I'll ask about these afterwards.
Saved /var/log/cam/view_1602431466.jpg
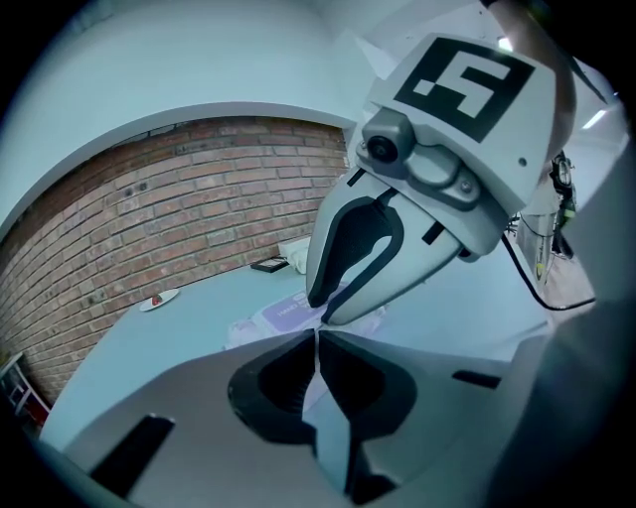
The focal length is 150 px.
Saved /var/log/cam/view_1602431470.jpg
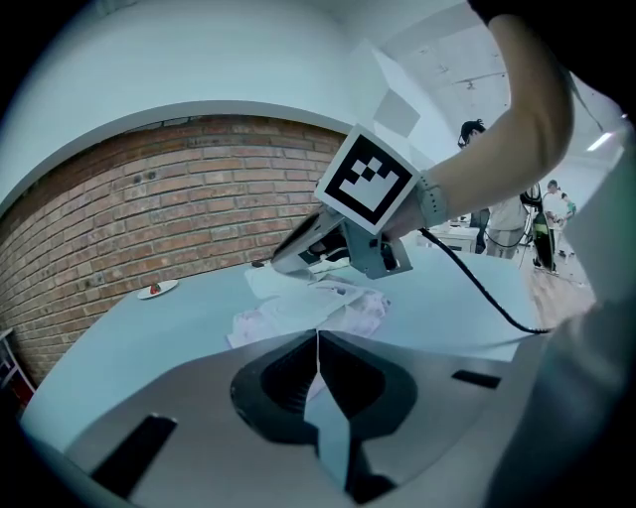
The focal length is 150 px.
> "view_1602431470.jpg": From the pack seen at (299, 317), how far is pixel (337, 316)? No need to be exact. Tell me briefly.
They're about 4 cm apart.
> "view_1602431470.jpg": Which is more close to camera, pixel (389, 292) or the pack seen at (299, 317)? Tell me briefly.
The pack seen at (299, 317).
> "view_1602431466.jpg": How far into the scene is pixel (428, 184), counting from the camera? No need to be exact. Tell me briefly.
Estimated at 7 cm.
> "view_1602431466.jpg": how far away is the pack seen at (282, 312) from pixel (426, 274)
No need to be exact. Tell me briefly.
Around 13 cm.
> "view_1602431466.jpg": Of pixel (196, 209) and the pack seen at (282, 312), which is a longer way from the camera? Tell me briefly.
pixel (196, 209)
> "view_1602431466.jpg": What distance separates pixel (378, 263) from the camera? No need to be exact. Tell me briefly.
Its depth is about 10 cm.
